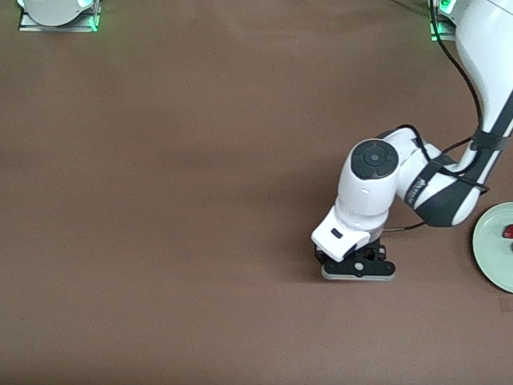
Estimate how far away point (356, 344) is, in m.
1.02
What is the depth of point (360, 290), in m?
1.05
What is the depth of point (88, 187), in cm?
112.4
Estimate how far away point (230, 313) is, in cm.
103.5
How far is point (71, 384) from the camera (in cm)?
99.3
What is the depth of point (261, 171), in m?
1.14
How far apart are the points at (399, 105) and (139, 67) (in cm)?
62.5
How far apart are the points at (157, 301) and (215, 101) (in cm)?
47.8
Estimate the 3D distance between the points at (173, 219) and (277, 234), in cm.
22.9
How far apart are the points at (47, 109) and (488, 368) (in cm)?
110.7
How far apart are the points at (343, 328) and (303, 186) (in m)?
0.32
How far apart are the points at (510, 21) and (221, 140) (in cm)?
65.9
